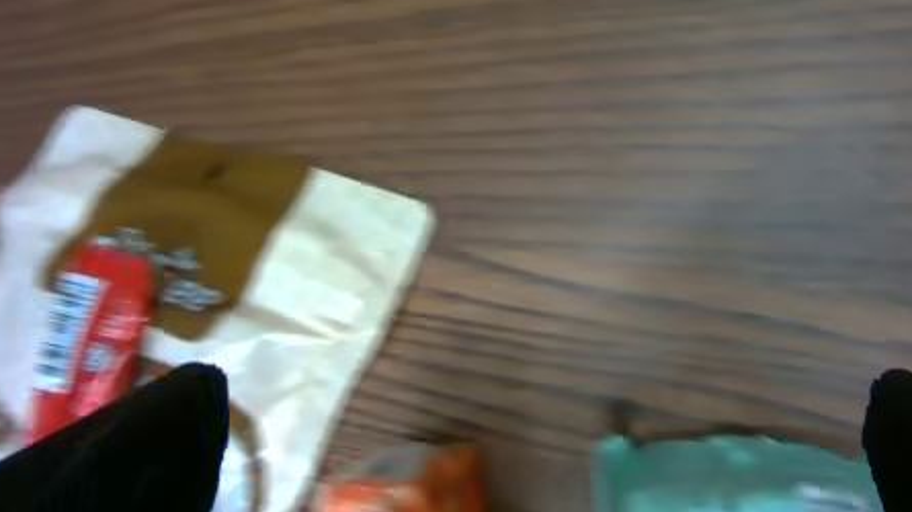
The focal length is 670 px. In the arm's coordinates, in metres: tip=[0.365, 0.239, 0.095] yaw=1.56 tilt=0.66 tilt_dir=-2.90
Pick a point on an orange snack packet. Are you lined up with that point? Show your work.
Orange snack packet: at (415, 490)
Going straight down, the gripper lands at: (618, 349)
Offset right in the picture ≈ -0.043 m
Offset up in the picture ≈ -0.029 m
Picture right, in the arm's axes = (cos(yaw), sin(yaw)) = (cos(1.56), sin(1.56)) = (0.011, 1.000)
Picture up, in the arm's axes = (-sin(yaw), cos(yaw)) = (-1.000, 0.011)
Move = offset right × picture right + offset up × picture up = -0.043 × (0.011, 1.000) + (-0.029) × (-1.000, 0.011) = (0.029, -0.043) m
New position = tip + move = (0.365, 0.239) + (0.029, -0.043) = (0.394, 0.196) m
Length of the move = √(0.029² + (-0.043)²) = 0.052 m
Lined up (within 0.02 m)? 0.052 ≥ 0.02, so no
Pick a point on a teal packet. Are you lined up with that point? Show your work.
Teal packet: at (714, 482)
Going straight down, the gripper lands at: (618, 349)
Offset right in the picture ≈ 0.025 m
Offset up in the picture ≈ -0.031 m
Picture right, in the arm's axes = (cos(yaw), sin(yaw)) = (cos(1.56), sin(1.56)) = (0.011, 1.000)
Picture up, in the arm's axes = (-sin(yaw), cos(yaw)) = (-1.000, 0.011)
Move = offset right × picture right + offset up × picture up = 0.025 × (0.011, 1.000) + (-0.031) × (-1.000, 0.011) = (0.031, 0.025) m
New position = tip + move = (0.365, 0.239) + (0.031, 0.025) = (0.396, 0.264) m
Length of the move = √(0.031² + 0.025²) = 0.040 m
Lined up (within 0.02 m)? 0.040 ≥ 0.02, so no
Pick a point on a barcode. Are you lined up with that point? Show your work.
Barcode: at (76, 293)
Going straight down, the gripper lands at: (618, 349)
Offset right in the picture ≈ -0.158 m
Offset up in the picture ≈ 0.014 m
Picture right, in the arm's axes = (cos(yaw), sin(yaw)) = (cos(1.56), sin(1.56)) = (0.011, 1.000)
Picture up, in the arm's axes = (-sin(yaw), cos(yaw)) = (-1.000, 0.011)
Move = offset right × picture right + offset up × picture up = -0.158 × (0.011, 1.000) + 0.014 × (-1.000, 0.011) = (-0.016, -0.158) m
New position = tip + move = (0.365, 0.239) + (-0.016, -0.158) = (0.349, 0.081) m
Length of the move = √((-0.016)² + (-0.158)²) = 0.159 m
Lined up (within 0.02 m)? 0.159 ≥ 0.02, so no
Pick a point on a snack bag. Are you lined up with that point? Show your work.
Snack bag: at (285, 244)
Going straight down, the gripper lands at: (618, 349)
Offset right in the picture ≈ -0.102 m
Offset up in the picture ≈ 0.030 m
Picture right, in the arm's axes = (cos(yaw), sin(yaw)) = (cos(1.56), sin(1.56)) = (0.011, 1.000)
Picture up, in the arm's axes = (-sin(yaw), cos(yaw)) = (-1.000, 0.011)
Move = offset right × picture right + offset up × picture up = -0.102 × (0.011, 1.000) + 0.030 × (-1.000, 0.011) = (-0.031, -0.102) m
New position = tip + move = (0.365, 0.239) + (-0.031, -0.102) = (0.334, 0.137) m
Length of the move = √((-0.031)² + (-0.102)²) = 0.107 m
Lined up (within 0.02 m)? 0.107 ≥ 0.02, so no
